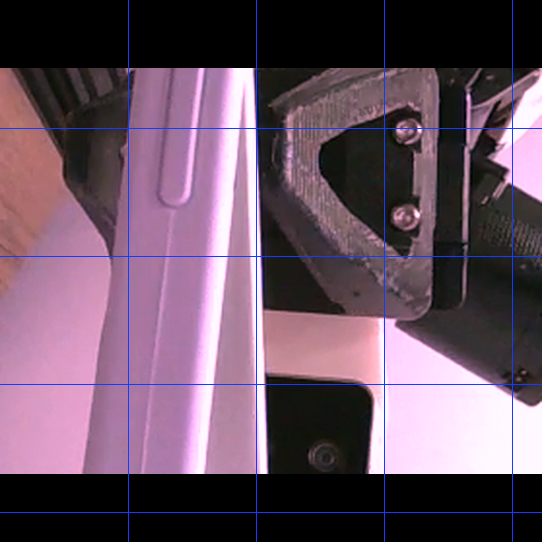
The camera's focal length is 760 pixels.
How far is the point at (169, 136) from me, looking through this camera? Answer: In this image, the depth of the point at (169, 136) is roughly 72 mm.
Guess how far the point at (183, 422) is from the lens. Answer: Looking through the camera, the point at (183, 422) is about 68 mm away.
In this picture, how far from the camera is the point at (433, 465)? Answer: The point at (433, 465) lies at roughly 618 mm from the camera.
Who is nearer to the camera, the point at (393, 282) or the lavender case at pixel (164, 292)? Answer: Of the lavender case at pixel (164, 292) and the point at (393, 282), the one nearer the lens is the lavender case at pixel (164, 292).
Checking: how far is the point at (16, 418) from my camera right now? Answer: Relative to the camera, the point at (16, 418) sits at a depth of 642 mm.
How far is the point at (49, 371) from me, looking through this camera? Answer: The point at (49, 371) appears at a camera distance of 656 mm.
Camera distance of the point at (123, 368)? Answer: In camera coordinates, the point at (123, 368) has a depth of 69 mm.
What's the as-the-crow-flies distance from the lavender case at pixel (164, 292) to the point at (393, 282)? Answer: The actual distance between the lavender case at pixel (164, 292) and the point at (393, 282) is close to 115 mm.
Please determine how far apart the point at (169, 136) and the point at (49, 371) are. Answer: The vector from the point at (169, 136) to the point at (49, 371) has a length of 620 mm.
